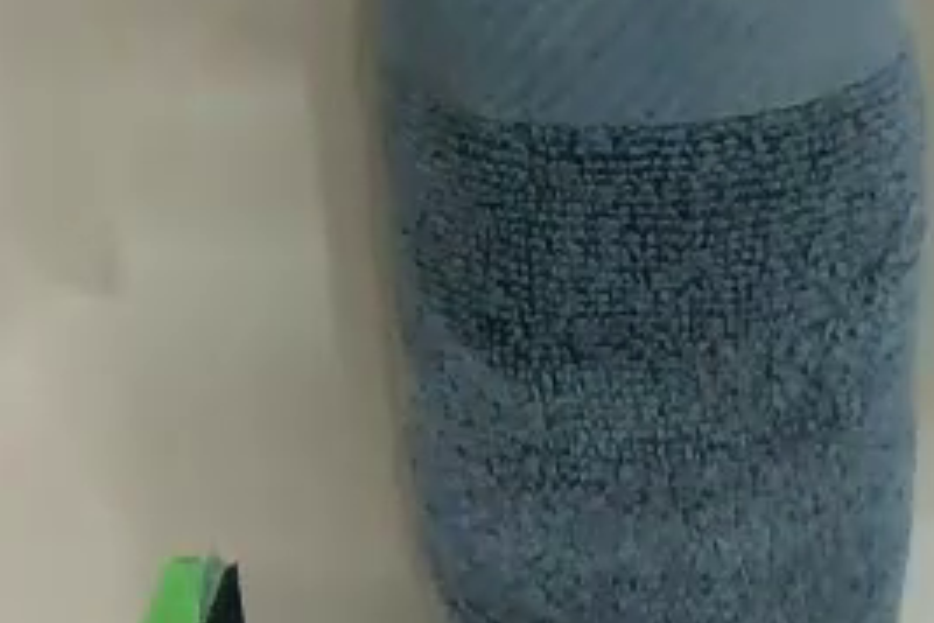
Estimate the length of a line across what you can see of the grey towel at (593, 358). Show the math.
True size ≈ 7.5 cm
Endpoints: (402, 375), (917, 330)
Size in pixels = √((917 − 402)² + (375 − 330)²) = 517 px
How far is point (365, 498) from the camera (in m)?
0.23
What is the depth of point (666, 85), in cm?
14.5
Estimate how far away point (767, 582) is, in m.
0.18
